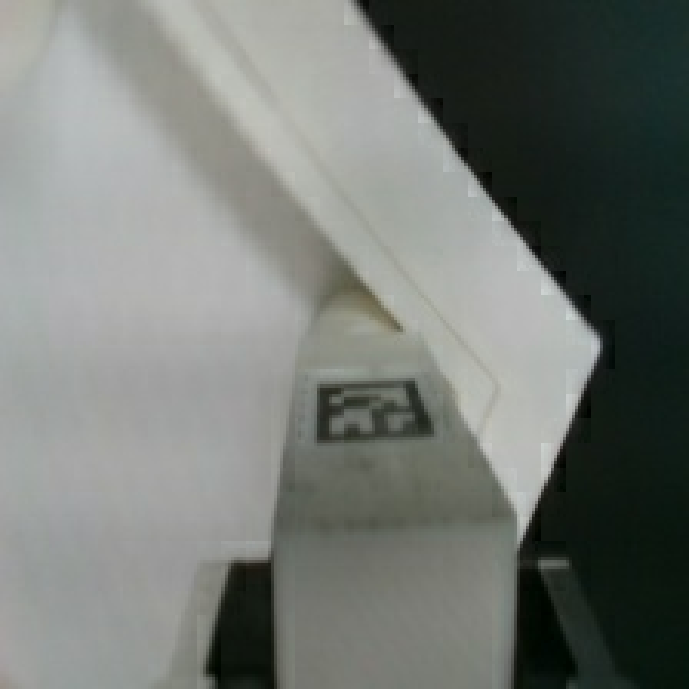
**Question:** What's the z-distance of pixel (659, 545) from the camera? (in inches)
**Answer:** 6.7 inches

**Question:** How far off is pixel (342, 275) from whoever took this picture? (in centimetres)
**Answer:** 14.5 centimetres

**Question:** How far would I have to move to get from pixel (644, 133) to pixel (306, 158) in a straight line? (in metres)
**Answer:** 0.108 metres

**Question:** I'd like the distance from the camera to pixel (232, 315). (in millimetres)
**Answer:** 144 millimetres

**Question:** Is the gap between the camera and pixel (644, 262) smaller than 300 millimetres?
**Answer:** yes

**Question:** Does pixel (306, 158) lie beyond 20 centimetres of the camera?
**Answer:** no

